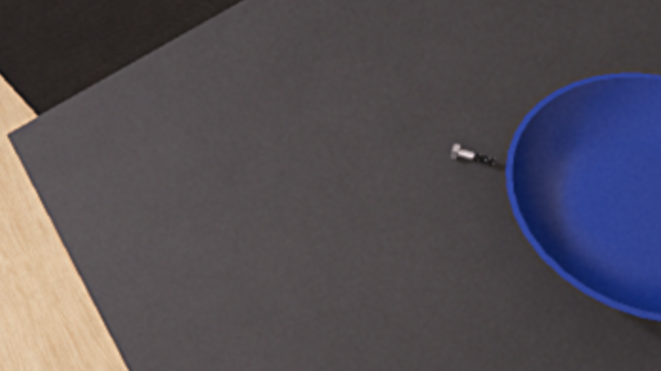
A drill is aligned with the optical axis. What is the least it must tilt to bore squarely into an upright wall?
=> ~58°
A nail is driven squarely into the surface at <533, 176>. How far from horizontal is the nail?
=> ~50°
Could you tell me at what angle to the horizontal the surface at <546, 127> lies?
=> ~47°
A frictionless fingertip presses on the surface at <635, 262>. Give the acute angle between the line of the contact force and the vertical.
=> ~2°
